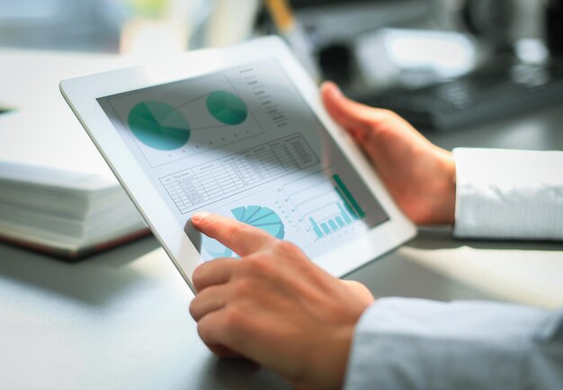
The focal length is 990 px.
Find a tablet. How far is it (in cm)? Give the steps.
Pixel: (238, 156)
Edge pixels: (66, 80), (414, 231)
Size in the image = √((414 − 66)² + (231 − 80)²) = 379 px
True size ≈ 29.0 cm
Distance = focal length × true size ÷ size in the image = 990 × 29.0 ÷ 379 = 75.8 cm
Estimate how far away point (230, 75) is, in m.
0.79
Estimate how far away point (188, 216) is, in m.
0.70
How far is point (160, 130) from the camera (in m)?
0.73
